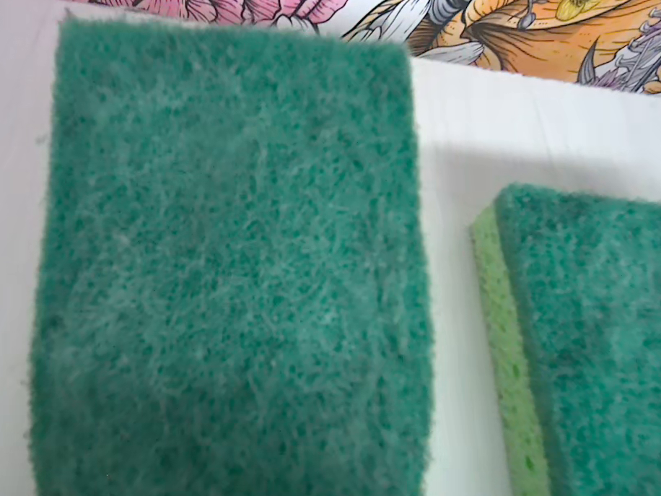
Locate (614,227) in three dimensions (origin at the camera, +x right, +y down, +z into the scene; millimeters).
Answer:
(71, -5, 143)

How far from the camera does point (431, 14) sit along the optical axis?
424 millimetres

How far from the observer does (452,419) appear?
127 millimetres

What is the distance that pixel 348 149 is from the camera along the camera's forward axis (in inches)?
3.70

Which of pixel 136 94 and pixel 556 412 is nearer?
pixel 136 94

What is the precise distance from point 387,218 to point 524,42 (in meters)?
0.461

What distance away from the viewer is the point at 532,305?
12.7cm

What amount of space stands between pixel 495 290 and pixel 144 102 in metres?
0.101

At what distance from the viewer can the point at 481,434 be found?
128 mm

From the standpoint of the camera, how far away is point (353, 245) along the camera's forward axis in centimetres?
9.0

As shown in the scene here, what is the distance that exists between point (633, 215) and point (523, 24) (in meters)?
0.377

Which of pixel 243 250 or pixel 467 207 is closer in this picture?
pixel 243 250

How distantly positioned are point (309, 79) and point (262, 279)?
38 mm

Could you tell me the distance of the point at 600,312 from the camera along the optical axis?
0.421ft

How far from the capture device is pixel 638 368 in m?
0.124

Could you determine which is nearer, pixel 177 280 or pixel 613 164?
pixel 177 280

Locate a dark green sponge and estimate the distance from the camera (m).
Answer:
(232, 258), 0.083 m

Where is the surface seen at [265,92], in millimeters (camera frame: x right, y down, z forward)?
(-13, -28, 92)
